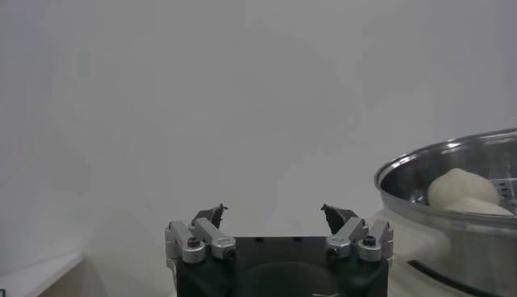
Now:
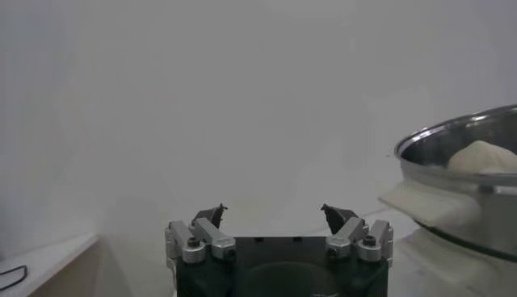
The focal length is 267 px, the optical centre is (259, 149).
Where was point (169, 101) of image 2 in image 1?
[157, 120]
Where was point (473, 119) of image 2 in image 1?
[448, 146]
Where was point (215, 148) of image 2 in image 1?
[203, 167]
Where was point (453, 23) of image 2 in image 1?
[434, 48]
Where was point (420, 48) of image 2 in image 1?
[403, 71]
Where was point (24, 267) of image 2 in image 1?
[3, 290]
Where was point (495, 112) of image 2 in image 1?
[468, 139]
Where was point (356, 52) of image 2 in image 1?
[342, 75]
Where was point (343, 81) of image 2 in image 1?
[330, 103]
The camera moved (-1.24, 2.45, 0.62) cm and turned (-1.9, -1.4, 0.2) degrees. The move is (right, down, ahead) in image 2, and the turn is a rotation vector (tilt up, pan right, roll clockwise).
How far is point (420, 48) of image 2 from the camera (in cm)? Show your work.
Same point in image 1: (403, 71)
Lens distortion: small
Without the rotation = (403, 71) rotated by (1.9, 1.4, -0.2) degrees = (413, 60)
Parallax in y = 60 - 48 = 12 px
Pixels from centre = 60 - 149 = -89 px
Depth = (focal length * move down - pixels from centre * move ahead) / parallax = (267 * 2.45 - (-89) * 0.62) / 12 = (654.15 - (-55.18)) / 12 = 709.33 / 12 = 59.1 cm
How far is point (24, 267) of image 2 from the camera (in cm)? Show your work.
Same point in image 1: (3, 290)
Lens distortion: small
Without the rotation = (3, 290) rotated by (1.9, 1.4, -0.2) degrees = (20, 277)
Parallax in y = 277 - 267 = 10 px
Pixels from centre = 277 - 149 = 128 px
Depth = (focal length * move down - pixels from centre * move ahead) / parallax = (267 * 2.45 - 128 * 0.62) / 10 = (654.15 - 79.36) / 10 = 574.79 / 10 = 57.5 cm
